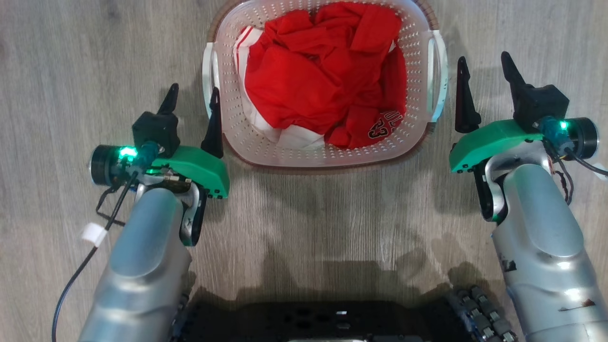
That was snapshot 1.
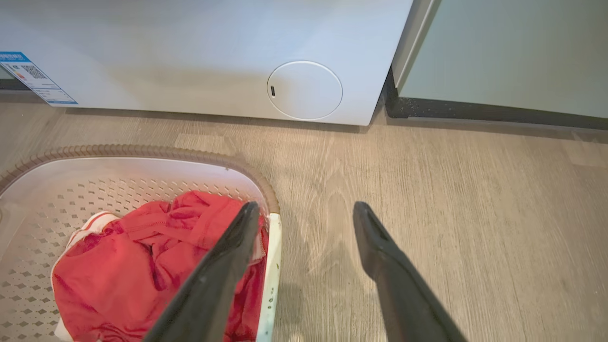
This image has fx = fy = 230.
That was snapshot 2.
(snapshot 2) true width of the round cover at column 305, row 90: 4.2 inches
